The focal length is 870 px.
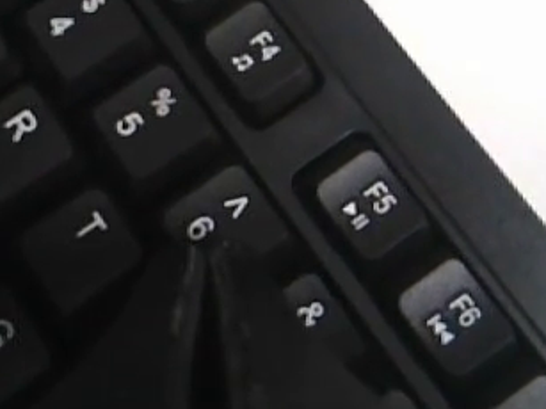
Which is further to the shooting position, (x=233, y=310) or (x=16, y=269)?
(x=16, y=269)

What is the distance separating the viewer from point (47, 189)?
130 mm

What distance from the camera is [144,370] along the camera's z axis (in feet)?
0.271

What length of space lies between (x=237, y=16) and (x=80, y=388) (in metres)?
0.071

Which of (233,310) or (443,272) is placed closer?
(233,310)

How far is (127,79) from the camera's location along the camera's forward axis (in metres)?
0.133

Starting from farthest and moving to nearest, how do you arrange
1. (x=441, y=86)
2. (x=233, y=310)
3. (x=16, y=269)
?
(x=441, y=86) > (x=16, y=269) > (x=233, y=310)

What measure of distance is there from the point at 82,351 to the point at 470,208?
6.1cm

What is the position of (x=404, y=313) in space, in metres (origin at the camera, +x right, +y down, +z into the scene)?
(0.018, 0.015, 0.128)

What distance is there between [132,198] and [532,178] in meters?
0.071

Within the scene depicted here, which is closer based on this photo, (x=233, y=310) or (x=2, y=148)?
(x=233, y=310)

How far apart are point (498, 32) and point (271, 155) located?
0.055 meters

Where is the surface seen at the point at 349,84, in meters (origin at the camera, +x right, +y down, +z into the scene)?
(0.012, -0.019, 0.136)

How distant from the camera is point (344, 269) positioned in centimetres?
13.2

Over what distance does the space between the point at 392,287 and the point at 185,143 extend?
3.6 centimetres

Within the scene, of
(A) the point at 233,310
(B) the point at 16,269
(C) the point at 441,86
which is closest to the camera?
(A) the point at 233,310

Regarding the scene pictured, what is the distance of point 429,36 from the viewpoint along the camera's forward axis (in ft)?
0.522

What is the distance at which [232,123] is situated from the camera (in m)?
0.134

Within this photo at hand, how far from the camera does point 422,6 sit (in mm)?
160

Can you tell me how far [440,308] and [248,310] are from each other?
0.042m

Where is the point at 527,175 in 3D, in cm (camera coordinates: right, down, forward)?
(4.4, -0.5, 15.7)

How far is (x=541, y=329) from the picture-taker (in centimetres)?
13.3

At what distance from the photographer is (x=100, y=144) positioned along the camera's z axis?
0.429 ft
